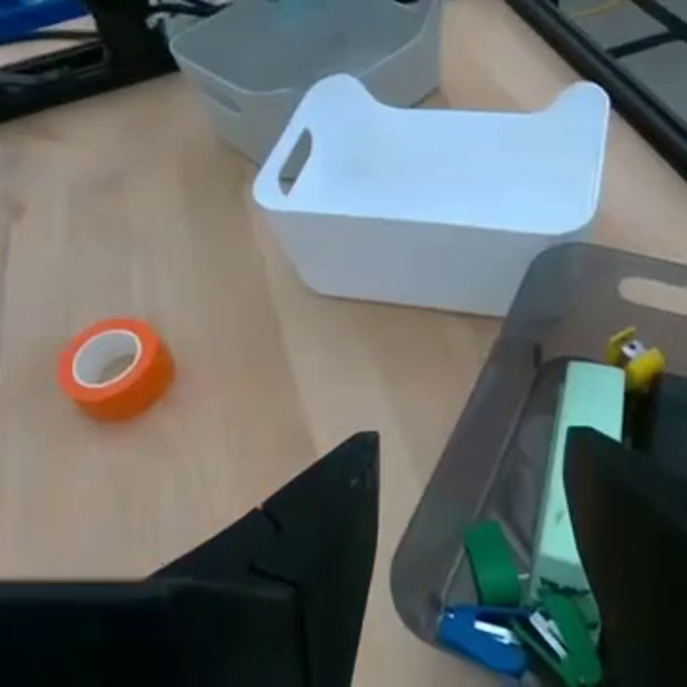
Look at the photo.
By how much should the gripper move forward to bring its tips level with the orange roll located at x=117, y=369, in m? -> 0.260 m
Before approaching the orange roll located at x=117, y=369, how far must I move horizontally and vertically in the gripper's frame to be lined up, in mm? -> 195 mm left and 93 mm down
